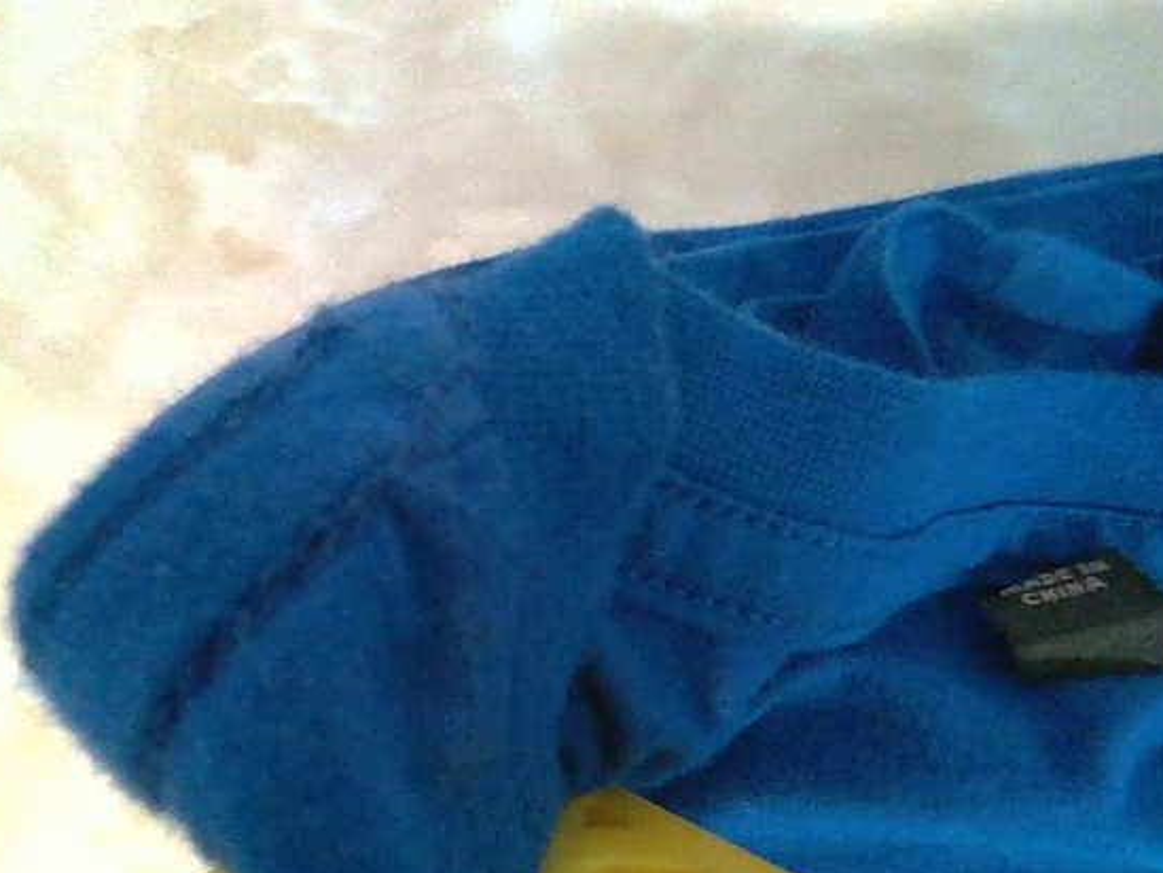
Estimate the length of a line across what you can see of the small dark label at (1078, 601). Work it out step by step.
Physical span ≈ 1.4 cm
Opposite edges: (1074, 562), (1087, 675)
Span in pixels = sqrt((1087 - 1074)^2 + (675 - 562)^2) = 114 px
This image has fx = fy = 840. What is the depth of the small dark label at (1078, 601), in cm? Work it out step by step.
Distance from the camera = focal length * physical span / span in pixels = 840 * 1.4 / 114 = 10.3 cm
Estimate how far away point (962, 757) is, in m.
0.099
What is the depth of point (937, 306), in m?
0.103
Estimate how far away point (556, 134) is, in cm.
13.0
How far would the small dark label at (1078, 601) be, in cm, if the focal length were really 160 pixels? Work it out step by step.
Distance from the camera = focal length * physical span / span in pixels = 160 * 1.4 / 114 = 2.0 cm
